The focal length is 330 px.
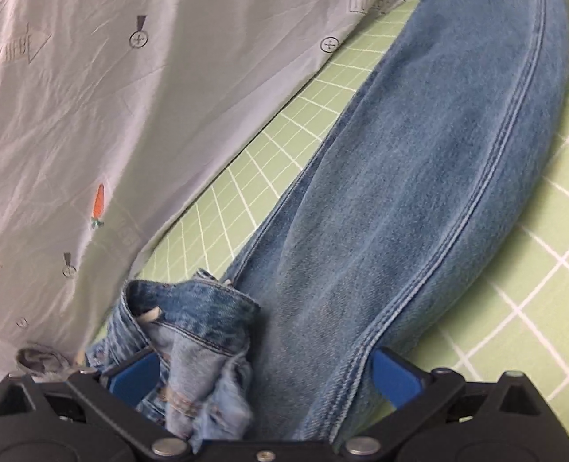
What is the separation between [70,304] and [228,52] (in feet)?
1.716

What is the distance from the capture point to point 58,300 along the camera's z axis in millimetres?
511

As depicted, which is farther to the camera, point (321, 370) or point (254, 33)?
point (254, 33)

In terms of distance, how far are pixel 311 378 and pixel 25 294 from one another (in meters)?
0.590

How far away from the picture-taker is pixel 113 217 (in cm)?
48.6

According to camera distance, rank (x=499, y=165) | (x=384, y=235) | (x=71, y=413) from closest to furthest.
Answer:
(x=71, y=413) < (x=499, y=165) < (x=384, y=235)

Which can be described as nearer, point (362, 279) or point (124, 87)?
point (362, 279)

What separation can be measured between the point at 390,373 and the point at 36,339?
0.731 meters

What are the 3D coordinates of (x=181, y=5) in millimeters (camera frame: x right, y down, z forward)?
(-141, -331, 375)

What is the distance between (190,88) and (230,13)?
132 mm

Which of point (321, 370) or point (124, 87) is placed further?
point (124, 87)

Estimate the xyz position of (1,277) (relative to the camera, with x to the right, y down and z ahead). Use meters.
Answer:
(-0.524, 0.067, 0.439)

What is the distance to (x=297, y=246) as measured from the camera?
0.241m

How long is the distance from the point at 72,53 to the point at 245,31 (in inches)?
10.19

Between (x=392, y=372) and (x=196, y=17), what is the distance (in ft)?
1.618

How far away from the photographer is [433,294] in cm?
13.9

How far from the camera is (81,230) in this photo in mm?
482

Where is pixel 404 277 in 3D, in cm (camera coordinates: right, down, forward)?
(6.7, 2.4, 17.3)

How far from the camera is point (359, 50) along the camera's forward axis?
42.0 centimetres

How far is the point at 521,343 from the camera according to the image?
120mm

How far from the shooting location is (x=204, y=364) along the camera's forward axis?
0.183 meters

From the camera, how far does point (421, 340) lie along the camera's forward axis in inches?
6.28

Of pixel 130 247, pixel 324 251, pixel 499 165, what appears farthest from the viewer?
pixel 130 247
